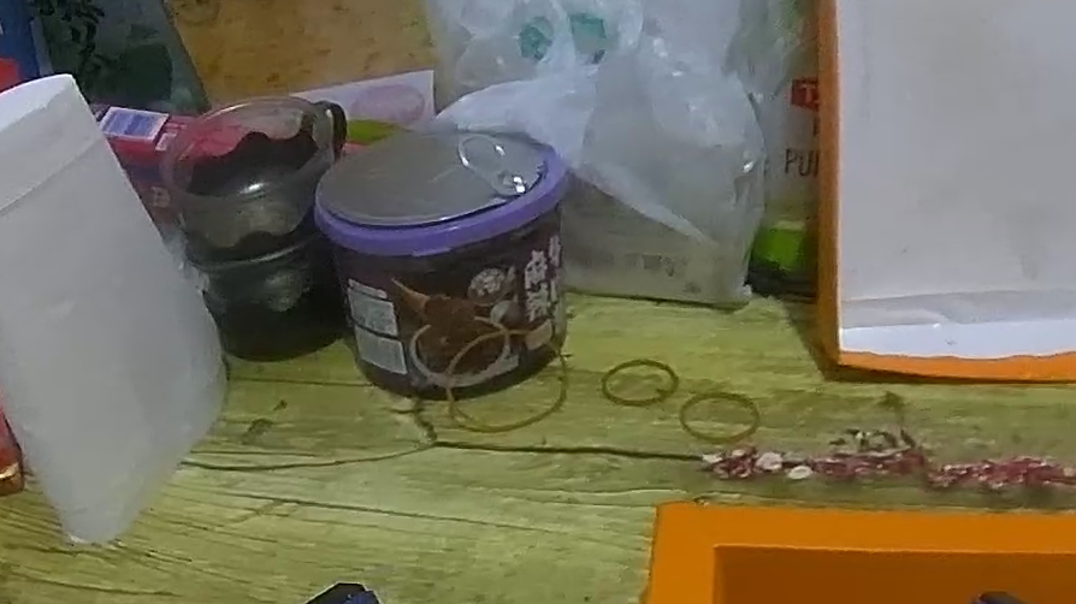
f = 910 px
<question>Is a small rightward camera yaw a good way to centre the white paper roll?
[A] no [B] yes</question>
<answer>A</answer>
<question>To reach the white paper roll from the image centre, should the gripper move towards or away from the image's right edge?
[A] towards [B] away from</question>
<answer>B</answer>
